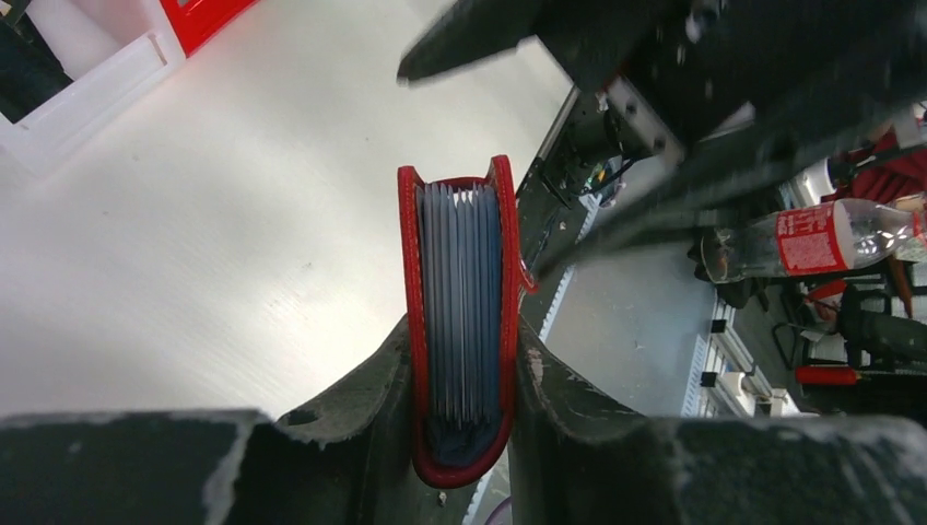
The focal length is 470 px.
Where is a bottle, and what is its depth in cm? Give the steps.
Pixel: (839, 235)
Edges: (808, 208), (819, 273)
Size in the image = sqrt((819 - 808)^2 + (273 - 208)^2) = 66 px
True size: about 9.9 cm
Depth = focal length * true size / size in the image = 470 * 9.9 / 66 = 70.5 cm
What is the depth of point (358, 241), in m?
0.42
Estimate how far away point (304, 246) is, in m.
0.39
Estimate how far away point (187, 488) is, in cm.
3.1
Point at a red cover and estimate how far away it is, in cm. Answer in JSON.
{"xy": [442, 476], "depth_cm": 10.3}
